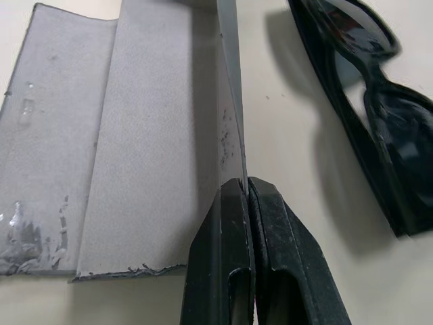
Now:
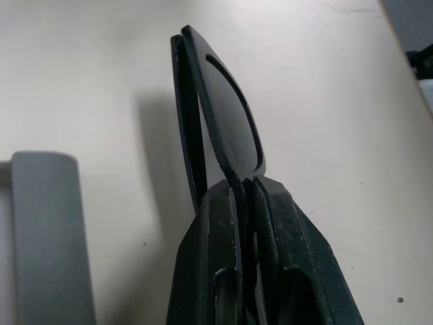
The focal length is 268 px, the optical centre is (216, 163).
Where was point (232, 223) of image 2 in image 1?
on the gripper
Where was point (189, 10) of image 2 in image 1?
out of view
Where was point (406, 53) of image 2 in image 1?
out of view
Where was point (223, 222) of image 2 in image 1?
on the gripper
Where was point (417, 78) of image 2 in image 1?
out of view
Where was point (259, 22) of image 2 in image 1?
out of view
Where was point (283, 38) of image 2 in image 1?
out of view
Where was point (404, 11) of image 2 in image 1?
out of view
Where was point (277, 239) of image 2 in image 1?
on the gripper
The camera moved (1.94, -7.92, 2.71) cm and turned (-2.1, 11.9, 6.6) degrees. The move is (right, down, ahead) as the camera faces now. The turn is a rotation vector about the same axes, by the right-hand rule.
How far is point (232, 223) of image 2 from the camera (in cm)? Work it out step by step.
In image 1: it moves with the camera, so can't triangulate
Depth by eye ≈ 6.9 cm
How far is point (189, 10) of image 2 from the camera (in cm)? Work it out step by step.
In image 1: out of view, so can't triangulate
Depth by eye ≈ 15.5 cm
